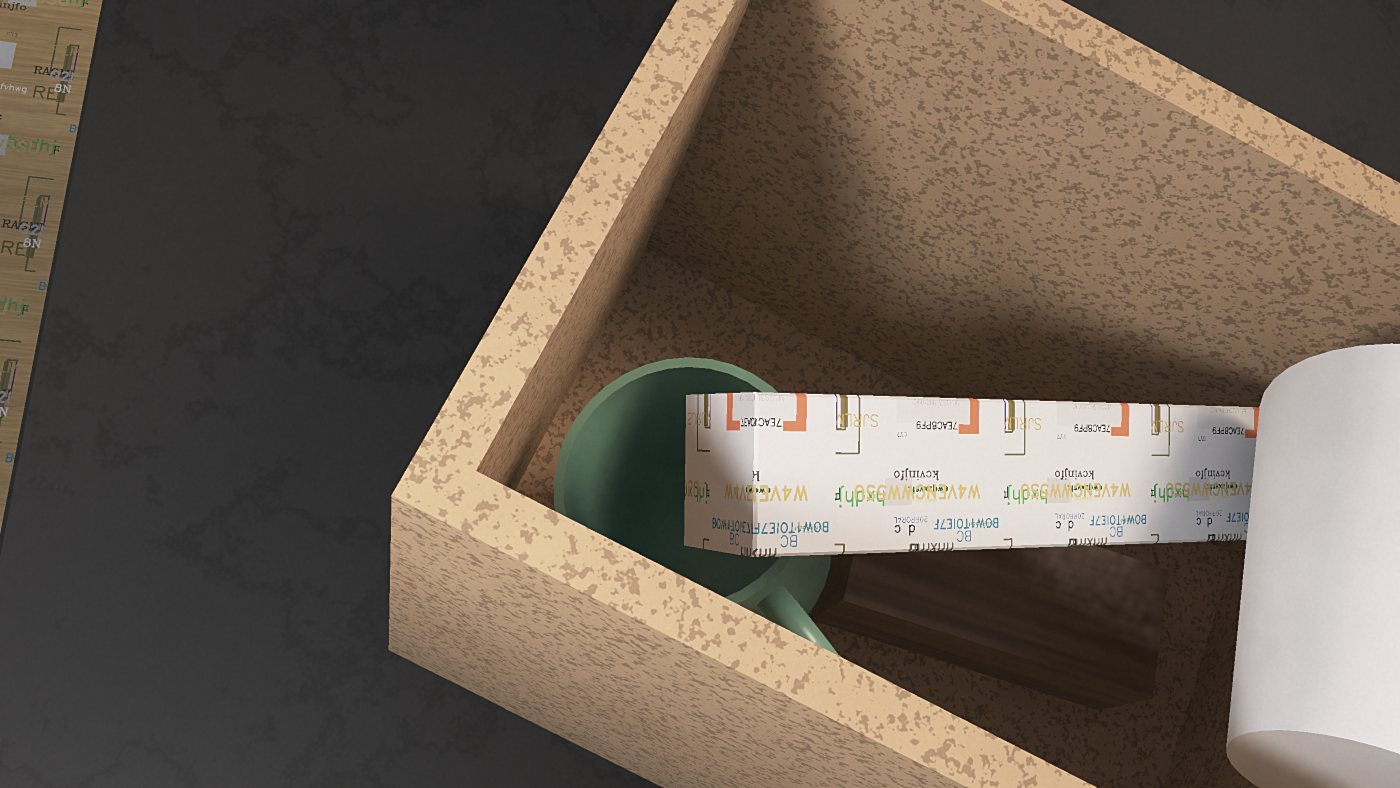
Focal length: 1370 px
In this image, the depth of the block located at column 1012, row 614 is roughly nineteen inches.
In camera coordinates, the box located at column 959, row 473 has a depth of fourteen inches.
The distance from the camera to the surface at column 1068, row 746 is twenty-one inches.
The surface at column 975, row 392 lies at roughly twenty-one inches from the camera.
Along the camera's viewing axis, the surface at column 491, row 104 is twenty-two inches out.
From where the picture was taken, the surface at column 958, row 547 is about fourteen inches away.
The vector from the box located at column 959, row 473 to the block located at column 1012, row 614 has a length of six inches.
